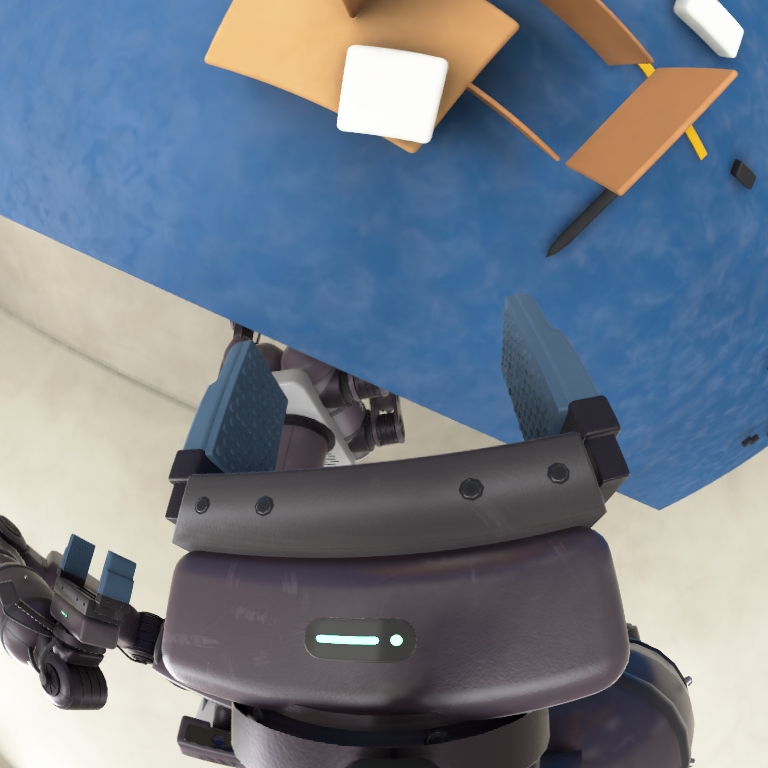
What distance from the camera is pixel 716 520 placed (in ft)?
3.602

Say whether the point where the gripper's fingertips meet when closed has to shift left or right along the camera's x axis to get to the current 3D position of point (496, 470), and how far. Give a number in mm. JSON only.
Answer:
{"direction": "right", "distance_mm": 23}

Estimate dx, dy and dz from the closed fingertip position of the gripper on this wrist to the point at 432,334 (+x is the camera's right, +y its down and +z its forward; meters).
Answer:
(0.053, -0.042, 0.231)

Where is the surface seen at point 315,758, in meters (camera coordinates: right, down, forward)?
(-0.010, 0.053, 0.026)

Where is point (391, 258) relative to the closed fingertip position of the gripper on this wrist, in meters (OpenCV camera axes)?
(0.008, -0.103, 0.165)

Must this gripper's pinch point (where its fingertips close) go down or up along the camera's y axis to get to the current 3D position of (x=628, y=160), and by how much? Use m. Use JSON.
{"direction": "up", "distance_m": 0.092}

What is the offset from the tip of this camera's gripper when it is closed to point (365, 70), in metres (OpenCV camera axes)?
(-0.008, -0.139, -0.018)

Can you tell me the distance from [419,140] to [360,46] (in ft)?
0.198

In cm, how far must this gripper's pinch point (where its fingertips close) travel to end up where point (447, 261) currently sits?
20.1

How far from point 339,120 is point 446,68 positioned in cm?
6.1

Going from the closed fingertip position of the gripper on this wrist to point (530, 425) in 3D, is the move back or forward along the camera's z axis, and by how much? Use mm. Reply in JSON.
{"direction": "back", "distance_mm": 30}

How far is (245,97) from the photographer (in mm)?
181

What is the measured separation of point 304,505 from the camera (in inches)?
2.56

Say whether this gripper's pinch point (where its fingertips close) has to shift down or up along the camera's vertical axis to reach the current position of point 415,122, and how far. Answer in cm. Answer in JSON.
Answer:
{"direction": "up", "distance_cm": 11.9}

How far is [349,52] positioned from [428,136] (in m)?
0.061

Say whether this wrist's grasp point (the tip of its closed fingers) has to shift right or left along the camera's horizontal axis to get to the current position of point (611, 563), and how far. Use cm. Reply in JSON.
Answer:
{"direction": "right", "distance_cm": 4.2}

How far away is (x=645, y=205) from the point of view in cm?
21.6

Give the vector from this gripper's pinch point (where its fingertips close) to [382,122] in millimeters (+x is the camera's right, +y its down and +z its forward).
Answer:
(0, -120, 4)

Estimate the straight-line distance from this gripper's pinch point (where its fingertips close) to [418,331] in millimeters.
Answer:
236

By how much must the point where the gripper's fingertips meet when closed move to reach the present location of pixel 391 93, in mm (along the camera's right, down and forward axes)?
(4, -130, -9)
